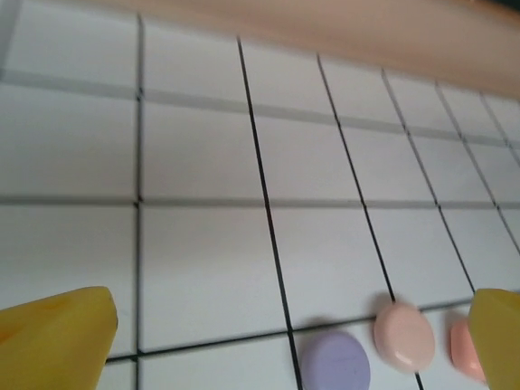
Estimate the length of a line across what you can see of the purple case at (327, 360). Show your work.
Real span ≈ 4.7 cm
Edge pixels: (301, 360), (368, 360)
Span in pixels = 368 − 301 = 67 px
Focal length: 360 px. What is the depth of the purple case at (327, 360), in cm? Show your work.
Depth = focal length × real span / span in pixels = 360 × 4.7 / 67 = 25.3 cm
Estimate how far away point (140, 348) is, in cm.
21.0
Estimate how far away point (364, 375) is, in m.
0.239
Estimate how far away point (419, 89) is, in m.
0.492
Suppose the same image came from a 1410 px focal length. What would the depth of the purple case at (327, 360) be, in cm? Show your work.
Depth = focal length × real span / span in pixels = 1410 × 4.7 / 67 = 98.9 cm
